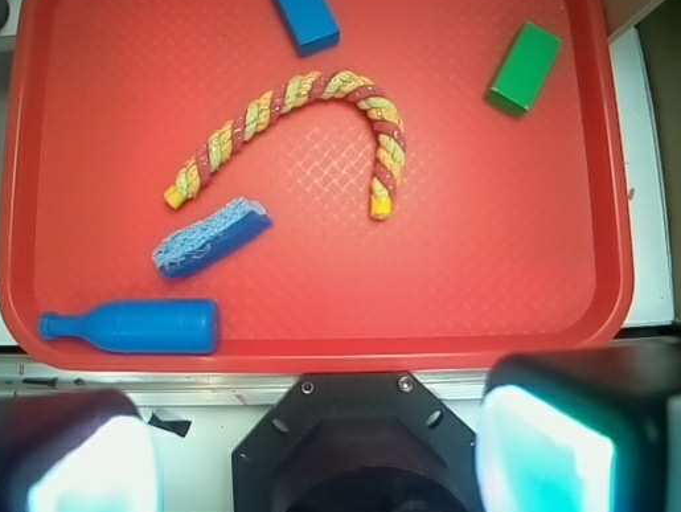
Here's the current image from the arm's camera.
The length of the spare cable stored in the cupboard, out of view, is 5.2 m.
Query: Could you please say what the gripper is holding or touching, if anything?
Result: The gripper doesn't appear to be holding or touching anything.
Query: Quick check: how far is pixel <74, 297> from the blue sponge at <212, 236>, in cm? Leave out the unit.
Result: 10.6
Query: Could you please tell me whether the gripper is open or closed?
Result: The gripper is open, with its two fingers spread wide apart.
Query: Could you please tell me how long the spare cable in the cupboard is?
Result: 5.2 m
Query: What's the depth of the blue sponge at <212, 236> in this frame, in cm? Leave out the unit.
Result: 25.4
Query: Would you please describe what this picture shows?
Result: A red tray seen from above holds a twisted rope-like item in yellow and red, a blue bottle-shaped object, a blue sponge-like item with a textured side, a blue block and a green block, with parts of a gripper at the bottom edge.
